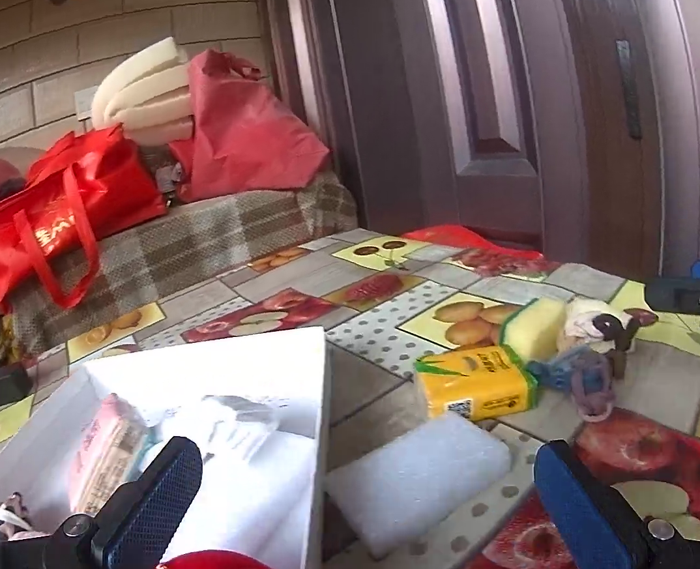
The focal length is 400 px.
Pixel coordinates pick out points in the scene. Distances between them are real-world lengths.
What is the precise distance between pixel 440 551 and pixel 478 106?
2.709 feet

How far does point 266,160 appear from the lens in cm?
73.5

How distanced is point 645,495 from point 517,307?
24.4 centimetres

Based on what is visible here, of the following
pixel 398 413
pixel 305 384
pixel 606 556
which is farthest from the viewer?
pixel 305 384

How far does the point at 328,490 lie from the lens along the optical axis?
182 millimetres

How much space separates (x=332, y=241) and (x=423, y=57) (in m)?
0.519

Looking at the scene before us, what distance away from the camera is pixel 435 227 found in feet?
3.097

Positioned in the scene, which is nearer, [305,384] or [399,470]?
[399,470]

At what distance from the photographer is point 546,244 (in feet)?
2.395

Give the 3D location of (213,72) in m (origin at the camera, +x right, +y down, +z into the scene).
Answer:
(-0.267, -0.422, 0.680)

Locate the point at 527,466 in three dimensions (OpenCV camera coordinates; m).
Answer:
(0.099, 0.099, 0.191)

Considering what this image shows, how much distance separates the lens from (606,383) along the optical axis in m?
0.198

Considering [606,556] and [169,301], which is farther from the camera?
[169,301]

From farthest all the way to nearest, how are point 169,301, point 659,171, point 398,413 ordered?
point 169,301
point 659,171
point 398,413

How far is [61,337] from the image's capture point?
0.597m

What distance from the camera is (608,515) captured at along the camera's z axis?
0.061 metres

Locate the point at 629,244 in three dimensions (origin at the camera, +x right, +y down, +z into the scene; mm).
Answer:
(395, -70, 472)

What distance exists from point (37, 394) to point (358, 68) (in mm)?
857

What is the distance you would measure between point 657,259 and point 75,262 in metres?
0.918

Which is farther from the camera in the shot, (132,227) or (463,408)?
(132,227)

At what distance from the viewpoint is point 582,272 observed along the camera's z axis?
0.418 m

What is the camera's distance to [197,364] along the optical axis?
321mm

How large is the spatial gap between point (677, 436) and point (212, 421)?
0.914ft
